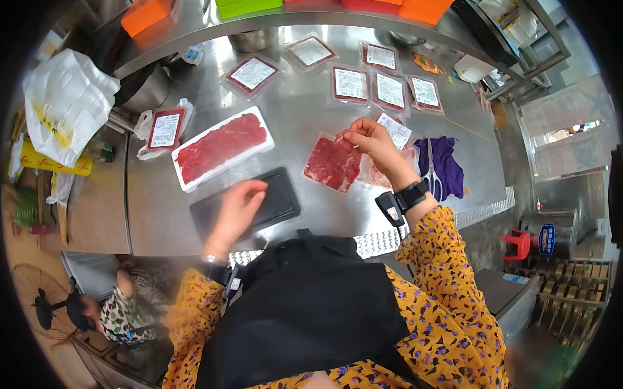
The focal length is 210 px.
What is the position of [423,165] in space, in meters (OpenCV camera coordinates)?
(0.346, -0.090, 0.563)

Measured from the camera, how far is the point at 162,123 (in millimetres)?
488

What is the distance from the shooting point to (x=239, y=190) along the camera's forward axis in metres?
0.359

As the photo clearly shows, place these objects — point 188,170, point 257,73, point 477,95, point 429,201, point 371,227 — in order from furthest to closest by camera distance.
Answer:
point 371,227, point 477,95, point 257,73, point 188,170, point 429,201

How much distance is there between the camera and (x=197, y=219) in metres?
0.492

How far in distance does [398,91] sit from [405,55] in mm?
304

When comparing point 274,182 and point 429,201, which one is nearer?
point 429,201

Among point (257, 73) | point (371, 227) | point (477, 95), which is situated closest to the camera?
point (257, 73)

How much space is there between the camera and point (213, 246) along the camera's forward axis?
321 mm

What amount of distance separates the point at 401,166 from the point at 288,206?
0.283 m

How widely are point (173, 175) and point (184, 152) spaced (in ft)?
0.253

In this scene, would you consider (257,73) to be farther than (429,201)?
Yes

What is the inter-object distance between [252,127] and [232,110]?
0.334ft

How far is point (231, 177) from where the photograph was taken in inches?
20.43

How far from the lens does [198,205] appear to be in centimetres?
49.4

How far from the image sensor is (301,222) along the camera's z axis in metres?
0.526

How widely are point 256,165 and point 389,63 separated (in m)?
0.576

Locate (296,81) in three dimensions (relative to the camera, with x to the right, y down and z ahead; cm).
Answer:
(-4.5, -33.8, 54.0)

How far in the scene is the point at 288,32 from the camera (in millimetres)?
2773

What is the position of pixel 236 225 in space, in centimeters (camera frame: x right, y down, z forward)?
(-13.1, 5.4, 33.9)

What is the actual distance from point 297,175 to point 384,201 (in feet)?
0.821

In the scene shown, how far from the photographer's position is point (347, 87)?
547 mm

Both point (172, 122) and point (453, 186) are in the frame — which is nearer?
point (172, 122)
